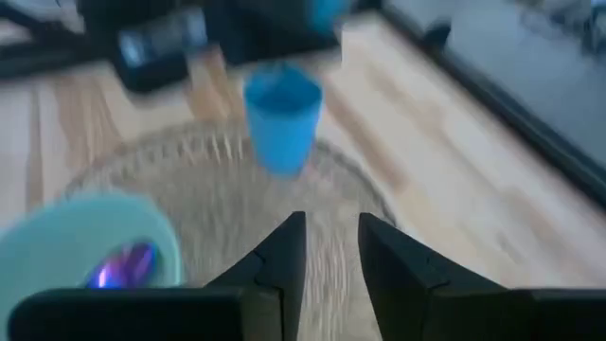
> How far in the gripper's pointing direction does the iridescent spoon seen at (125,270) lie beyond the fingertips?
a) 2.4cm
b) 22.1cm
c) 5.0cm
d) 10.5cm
d) 10.5cm
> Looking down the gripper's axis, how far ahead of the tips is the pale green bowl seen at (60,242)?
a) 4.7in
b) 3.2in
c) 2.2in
a) 4.7in
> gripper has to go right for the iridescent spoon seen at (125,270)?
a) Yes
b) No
b) No
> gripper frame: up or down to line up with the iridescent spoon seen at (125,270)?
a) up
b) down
b) down
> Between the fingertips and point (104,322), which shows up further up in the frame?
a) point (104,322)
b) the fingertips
b) the fingertips
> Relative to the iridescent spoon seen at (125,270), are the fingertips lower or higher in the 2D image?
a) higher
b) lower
a) higher
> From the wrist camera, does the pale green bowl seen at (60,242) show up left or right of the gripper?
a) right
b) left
b) left
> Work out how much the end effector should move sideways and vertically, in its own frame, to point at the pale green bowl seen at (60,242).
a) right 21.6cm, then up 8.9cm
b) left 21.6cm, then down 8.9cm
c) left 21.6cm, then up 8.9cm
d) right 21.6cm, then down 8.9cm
b) left 21.6cm, then down 8.9cm
